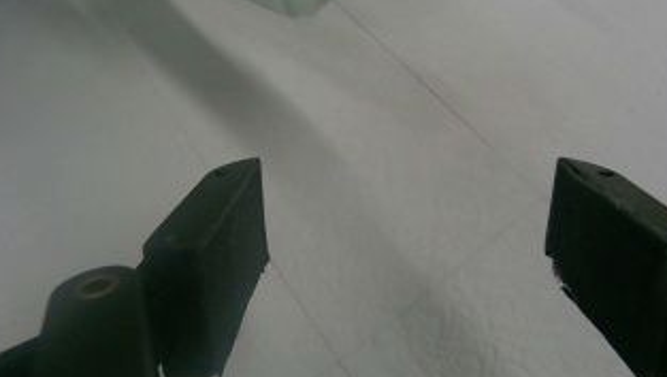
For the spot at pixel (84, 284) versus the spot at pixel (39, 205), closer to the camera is the spot at pixel (84, 284).
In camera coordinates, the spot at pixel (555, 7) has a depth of 21.1 cm.
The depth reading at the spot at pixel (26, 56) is 20.5 cm.
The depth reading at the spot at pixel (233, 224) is 7.9 cm.
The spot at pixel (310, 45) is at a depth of 20.3 cm.
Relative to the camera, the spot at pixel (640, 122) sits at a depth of 18.0 cm.
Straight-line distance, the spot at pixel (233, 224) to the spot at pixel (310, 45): 14.2 cm.
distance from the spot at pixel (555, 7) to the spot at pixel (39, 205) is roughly 23.4 cm
